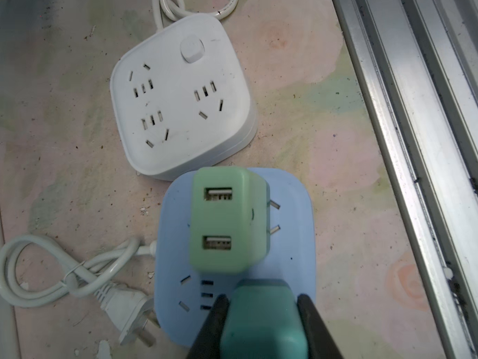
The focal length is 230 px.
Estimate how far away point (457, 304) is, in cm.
13.8
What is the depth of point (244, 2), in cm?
20.1
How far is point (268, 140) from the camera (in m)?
0.18
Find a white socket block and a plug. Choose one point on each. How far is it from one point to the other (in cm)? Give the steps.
White socket block: at (183, 104), depth ≈ 16.0 cm
Plug: at (229, 233), depth ≈ 9.3 cm
Offset in the image plane ≈ 7.7 cm
Depth offset = 16.0 - 9.3 = 6.7 cm
Distance = √(offset in the image plane² + depth offset²) = √(7.7² + 6.7²) = 10.2 cm
